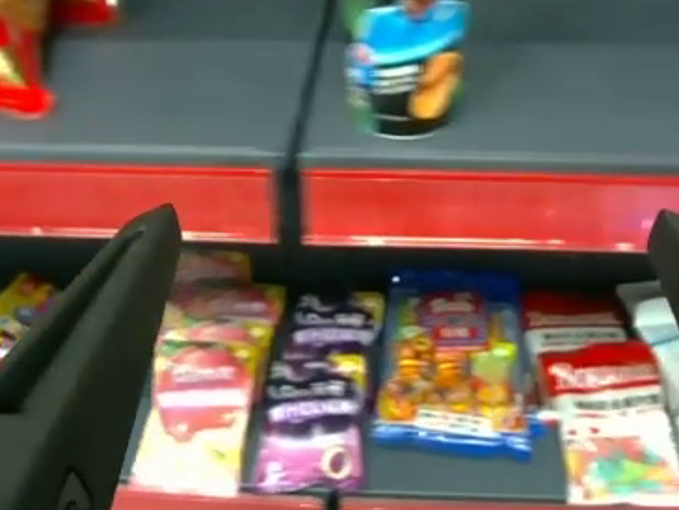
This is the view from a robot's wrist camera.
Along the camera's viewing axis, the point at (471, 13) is 0.45 metres out.
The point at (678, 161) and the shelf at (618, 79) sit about 0.09 metres from each other.
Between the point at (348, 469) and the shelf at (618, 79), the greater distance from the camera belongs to the point at (348, 469).
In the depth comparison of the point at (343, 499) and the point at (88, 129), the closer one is the point at (88, 129).
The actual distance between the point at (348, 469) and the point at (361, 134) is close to 0.40 metres.
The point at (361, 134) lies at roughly 0.33 metres from the camera.
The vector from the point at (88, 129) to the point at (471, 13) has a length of 0.28 metres.
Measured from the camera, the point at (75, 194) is 0.34 metres away.
